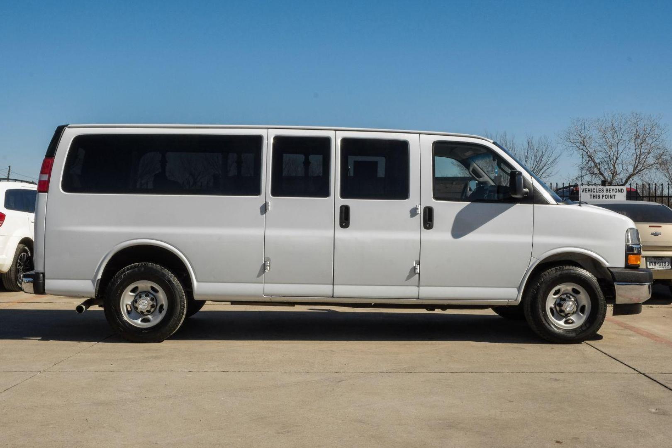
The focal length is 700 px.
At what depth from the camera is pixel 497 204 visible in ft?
24.6

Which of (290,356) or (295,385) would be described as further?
(290,356)

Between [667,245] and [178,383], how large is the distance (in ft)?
27.2

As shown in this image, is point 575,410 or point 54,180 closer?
point 575,410

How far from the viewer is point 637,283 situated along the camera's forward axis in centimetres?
749

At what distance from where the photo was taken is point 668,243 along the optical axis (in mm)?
10891

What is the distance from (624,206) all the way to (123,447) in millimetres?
9824

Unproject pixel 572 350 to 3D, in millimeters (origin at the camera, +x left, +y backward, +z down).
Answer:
(-2449, -7277, 1309)

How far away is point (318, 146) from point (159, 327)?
100 inches

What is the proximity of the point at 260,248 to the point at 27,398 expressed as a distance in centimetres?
279

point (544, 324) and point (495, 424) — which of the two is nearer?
point (495, 424)

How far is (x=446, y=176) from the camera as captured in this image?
753 cm

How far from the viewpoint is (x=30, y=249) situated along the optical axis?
1223 cm

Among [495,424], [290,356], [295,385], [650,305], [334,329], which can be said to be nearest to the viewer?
[495,424]

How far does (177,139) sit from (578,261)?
14.8 ft

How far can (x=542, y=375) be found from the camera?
614 centimetres

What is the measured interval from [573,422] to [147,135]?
16.6 ft

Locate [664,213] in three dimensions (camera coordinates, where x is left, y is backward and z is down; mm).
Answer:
(-5301, -11320, -164)

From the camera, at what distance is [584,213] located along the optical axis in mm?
7488

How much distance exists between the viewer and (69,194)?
7414 mm

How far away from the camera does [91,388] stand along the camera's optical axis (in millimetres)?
5562

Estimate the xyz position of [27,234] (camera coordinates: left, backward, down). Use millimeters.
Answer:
(5224, -11891, 186)

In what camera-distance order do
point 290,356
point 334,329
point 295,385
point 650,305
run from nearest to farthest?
point 295,385 < point 290,356 < point 334,329 < point 650,305
